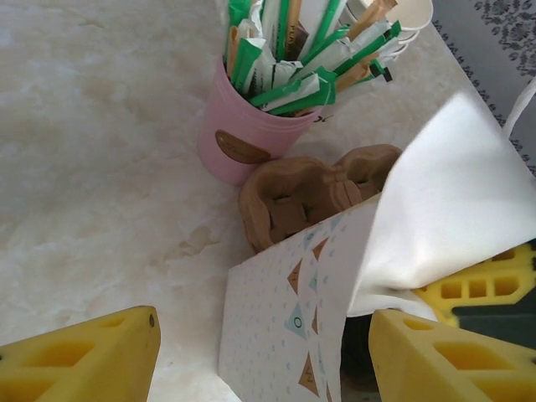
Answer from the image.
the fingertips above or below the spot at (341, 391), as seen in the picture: above
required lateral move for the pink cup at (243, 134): left
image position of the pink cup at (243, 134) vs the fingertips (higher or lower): higher
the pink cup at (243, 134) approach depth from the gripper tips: 23 centimetres
